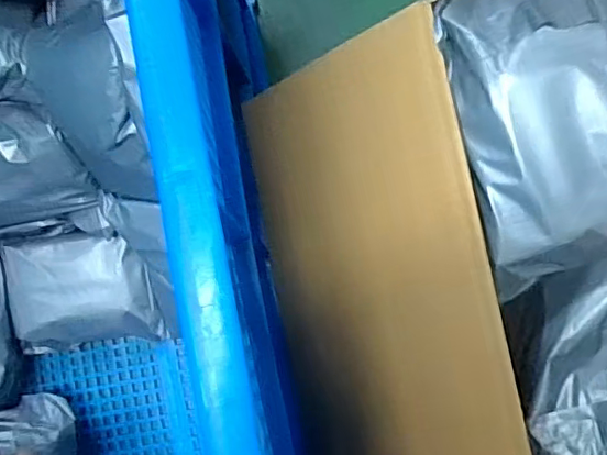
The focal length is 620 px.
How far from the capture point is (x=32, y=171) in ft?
1.982

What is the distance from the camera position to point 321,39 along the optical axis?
29.95 inches

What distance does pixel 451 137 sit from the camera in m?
0.382

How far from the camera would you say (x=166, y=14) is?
0.809ft

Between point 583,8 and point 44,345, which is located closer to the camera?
point 583,8

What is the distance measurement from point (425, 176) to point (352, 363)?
141 mm

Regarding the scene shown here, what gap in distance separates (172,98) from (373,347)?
0.245 m

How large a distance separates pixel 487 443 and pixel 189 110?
26.4cm

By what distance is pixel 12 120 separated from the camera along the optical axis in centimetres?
59.6

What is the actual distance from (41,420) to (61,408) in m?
0.024

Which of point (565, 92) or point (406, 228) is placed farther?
point (406, 228)

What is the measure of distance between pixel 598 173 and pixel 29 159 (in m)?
0.495

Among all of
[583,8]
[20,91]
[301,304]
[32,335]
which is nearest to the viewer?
[583,8]

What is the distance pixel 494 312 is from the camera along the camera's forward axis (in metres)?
0.365

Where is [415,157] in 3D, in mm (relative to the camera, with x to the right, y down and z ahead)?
(69, -43, 398)

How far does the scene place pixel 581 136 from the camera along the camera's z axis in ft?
1.192

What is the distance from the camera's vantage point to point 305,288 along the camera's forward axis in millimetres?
465

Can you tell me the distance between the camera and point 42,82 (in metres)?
0.586

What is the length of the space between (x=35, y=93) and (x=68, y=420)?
1.160 ft

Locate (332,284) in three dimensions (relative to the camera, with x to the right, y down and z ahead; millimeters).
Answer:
(20, 41, 443)

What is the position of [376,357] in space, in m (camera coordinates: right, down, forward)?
(0.050, 0.089, 0.423)

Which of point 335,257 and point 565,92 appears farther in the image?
point 335,257

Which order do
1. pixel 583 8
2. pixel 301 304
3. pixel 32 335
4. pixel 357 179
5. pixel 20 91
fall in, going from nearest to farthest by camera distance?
pixel 583 8, pixel 357 179, pixel 301 304, pixel 20 91, pixel 32 335
